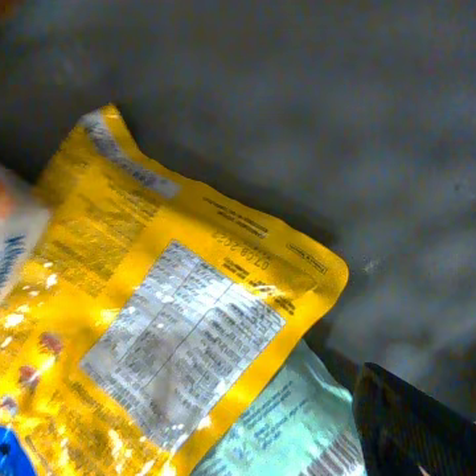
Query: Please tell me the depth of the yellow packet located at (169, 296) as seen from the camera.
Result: 0.164 metres
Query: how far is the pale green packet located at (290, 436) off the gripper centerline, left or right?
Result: Right by 0.043 metres
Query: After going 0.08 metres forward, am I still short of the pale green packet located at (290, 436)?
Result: No
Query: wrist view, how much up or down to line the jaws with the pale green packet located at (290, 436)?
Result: Down by 0.063 metres
